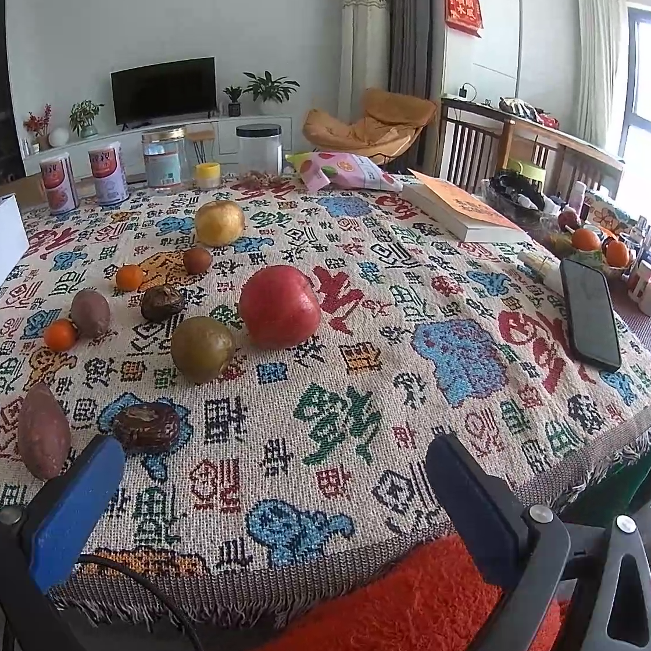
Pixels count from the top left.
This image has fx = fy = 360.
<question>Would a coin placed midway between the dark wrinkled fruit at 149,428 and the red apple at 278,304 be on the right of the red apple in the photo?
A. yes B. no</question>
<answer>B. no</answer>
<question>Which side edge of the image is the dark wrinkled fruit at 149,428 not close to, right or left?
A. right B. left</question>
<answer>A. right</answer>
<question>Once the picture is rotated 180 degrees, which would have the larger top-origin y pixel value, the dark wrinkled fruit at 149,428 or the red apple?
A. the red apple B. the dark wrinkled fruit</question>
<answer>A. the red apple</answer>
